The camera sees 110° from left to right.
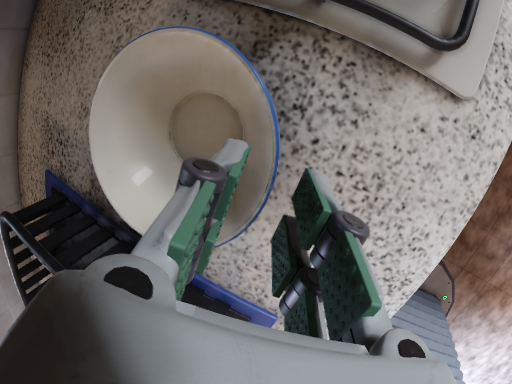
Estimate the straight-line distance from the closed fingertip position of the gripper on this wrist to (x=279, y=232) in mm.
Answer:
22

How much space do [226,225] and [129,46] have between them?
140mm

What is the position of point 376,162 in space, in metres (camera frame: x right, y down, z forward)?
(0.091, -0.022, 0.186)

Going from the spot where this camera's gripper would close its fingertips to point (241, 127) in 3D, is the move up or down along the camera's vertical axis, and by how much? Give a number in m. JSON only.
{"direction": "up", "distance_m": 0.060}

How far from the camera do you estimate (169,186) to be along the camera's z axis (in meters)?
0.219

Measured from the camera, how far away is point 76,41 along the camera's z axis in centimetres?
23.1

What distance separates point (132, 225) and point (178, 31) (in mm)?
142

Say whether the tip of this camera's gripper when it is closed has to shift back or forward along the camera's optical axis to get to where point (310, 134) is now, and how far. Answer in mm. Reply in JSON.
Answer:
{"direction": "forward", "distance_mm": 66}

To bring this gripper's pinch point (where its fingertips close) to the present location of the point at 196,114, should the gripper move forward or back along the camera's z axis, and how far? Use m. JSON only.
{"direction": "forward", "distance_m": 0.080}

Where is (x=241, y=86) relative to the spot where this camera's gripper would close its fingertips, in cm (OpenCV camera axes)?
(-1.2, -8.3, 4.4)

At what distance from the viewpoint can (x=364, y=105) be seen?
176mm

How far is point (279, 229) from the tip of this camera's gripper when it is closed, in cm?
2.3

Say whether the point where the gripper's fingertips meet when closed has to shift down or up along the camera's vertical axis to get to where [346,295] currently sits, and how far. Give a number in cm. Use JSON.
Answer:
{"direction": "down", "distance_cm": 1.9}

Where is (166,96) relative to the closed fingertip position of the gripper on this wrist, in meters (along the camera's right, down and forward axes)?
(-0.076, -0.089, 0.072)

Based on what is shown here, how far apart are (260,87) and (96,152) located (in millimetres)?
141

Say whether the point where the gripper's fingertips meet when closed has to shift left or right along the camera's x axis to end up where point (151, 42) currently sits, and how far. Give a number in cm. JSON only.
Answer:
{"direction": "left", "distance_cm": 7.0}

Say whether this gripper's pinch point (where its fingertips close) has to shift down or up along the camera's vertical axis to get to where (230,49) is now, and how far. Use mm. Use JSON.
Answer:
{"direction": "up", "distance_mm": 85}

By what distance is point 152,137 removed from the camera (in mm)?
215

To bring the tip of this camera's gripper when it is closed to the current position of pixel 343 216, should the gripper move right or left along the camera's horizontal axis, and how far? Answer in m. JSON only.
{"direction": "right", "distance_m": 0.029}

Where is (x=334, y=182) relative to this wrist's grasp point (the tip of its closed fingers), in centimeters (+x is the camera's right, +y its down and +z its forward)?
(5.9, -1.7, 7.2)
